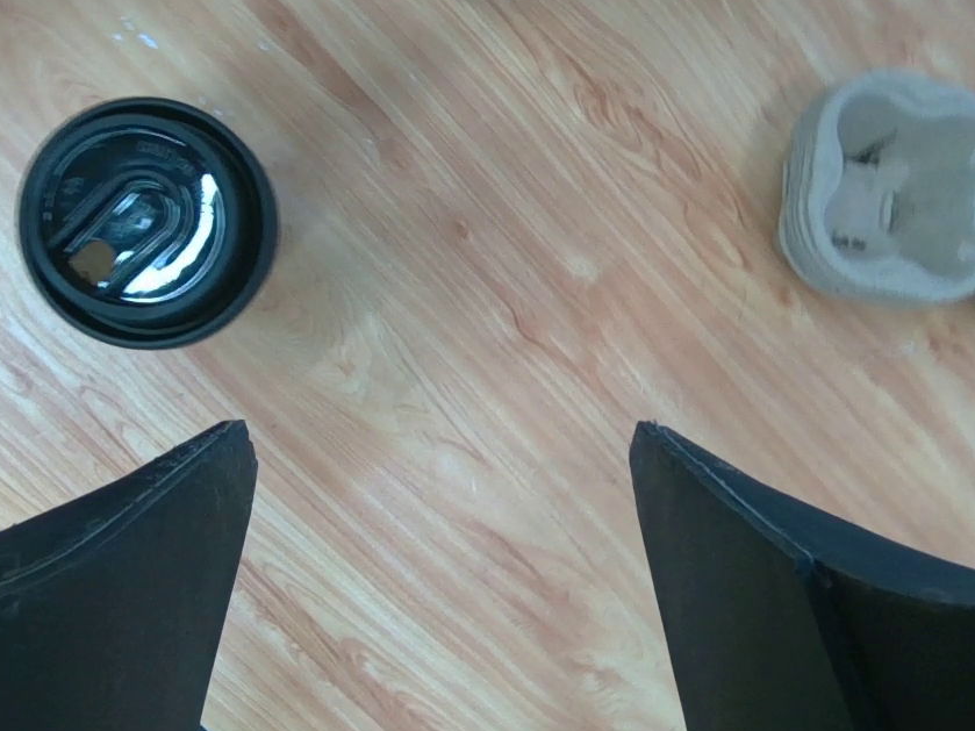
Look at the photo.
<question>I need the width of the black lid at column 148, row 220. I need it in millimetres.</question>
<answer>84 mm</answer>
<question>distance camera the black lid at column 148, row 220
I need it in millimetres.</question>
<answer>252 mm</answer>
